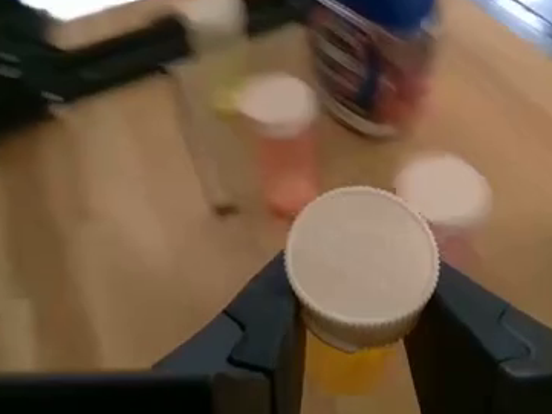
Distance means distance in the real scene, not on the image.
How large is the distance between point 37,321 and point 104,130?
20.3 centimetres

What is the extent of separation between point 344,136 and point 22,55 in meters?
0.415

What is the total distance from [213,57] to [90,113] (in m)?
0.321

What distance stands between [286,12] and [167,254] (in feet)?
1.117

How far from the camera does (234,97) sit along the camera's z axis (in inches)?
10.50

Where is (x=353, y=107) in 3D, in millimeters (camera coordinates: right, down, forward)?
(37, -47, 231)

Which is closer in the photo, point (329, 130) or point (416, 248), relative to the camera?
point (416, 248)

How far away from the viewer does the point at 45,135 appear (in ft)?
1.658

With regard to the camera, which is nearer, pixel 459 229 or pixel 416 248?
pixel 416 248

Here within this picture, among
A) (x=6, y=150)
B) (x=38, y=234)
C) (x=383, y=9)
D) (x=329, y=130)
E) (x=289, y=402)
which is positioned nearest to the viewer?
(x=289, y=402)

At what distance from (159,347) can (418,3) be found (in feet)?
0.907

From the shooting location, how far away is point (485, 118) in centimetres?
24.5

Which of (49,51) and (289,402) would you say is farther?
(49,51)

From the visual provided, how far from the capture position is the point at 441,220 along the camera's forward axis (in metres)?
0.140

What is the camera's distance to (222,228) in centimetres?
40.8

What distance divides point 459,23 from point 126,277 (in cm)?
29.9

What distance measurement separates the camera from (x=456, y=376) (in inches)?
2.75

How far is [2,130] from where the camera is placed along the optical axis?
0.515m

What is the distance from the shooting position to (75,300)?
0.383 metres

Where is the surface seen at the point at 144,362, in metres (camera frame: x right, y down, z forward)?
(-0.088, 0.105, 0.346)

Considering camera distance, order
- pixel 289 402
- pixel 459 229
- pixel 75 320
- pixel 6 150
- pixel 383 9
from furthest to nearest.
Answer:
pixel 6 150 > pixel 75 320 > pixel 383 9 > pixel 459 229 > pixel 289 402

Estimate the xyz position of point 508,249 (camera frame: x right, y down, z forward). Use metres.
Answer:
(0.096, 0.018, 0.198)

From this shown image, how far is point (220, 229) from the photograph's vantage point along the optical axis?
16.03 inches
